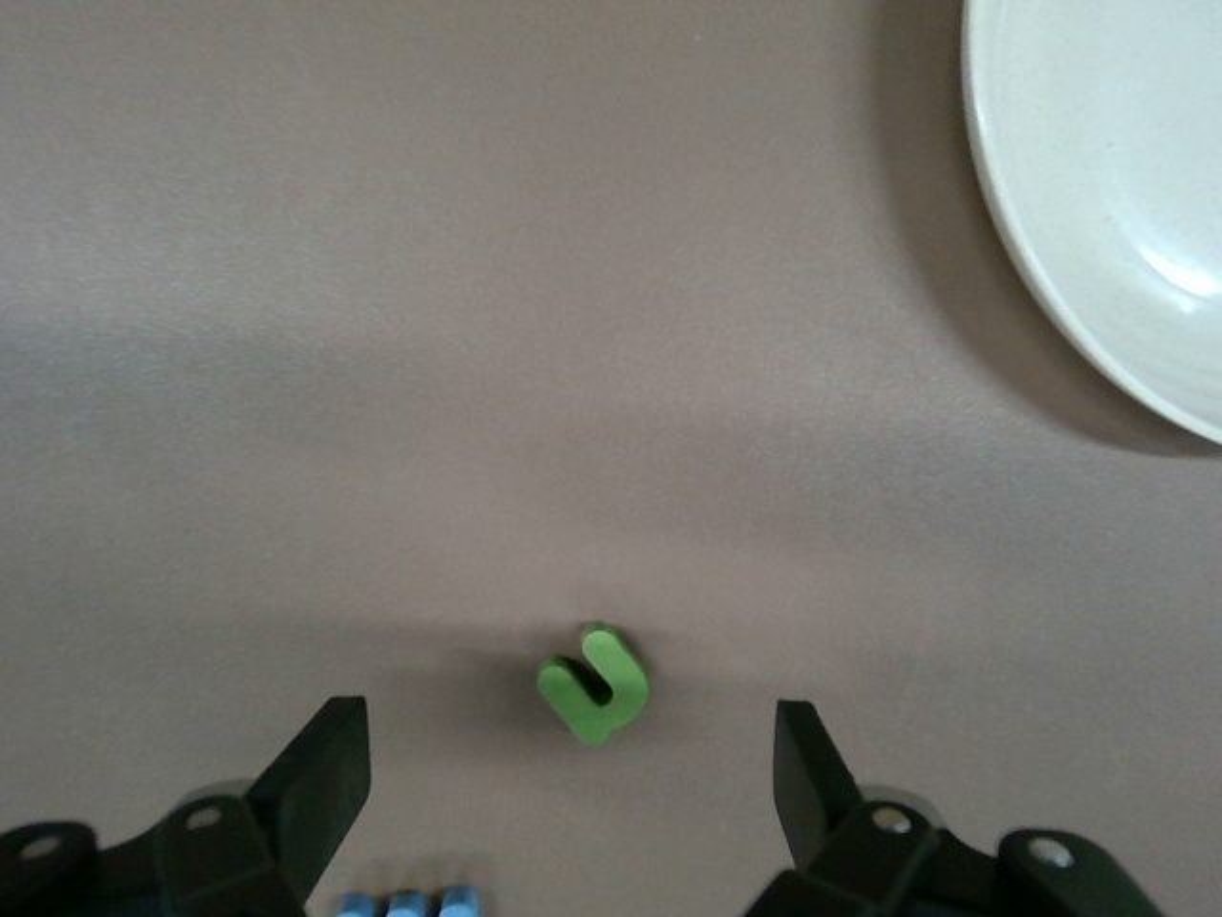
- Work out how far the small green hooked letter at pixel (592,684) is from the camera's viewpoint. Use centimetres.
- 19.1 cm.
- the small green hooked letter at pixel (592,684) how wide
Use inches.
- 1.0 in.
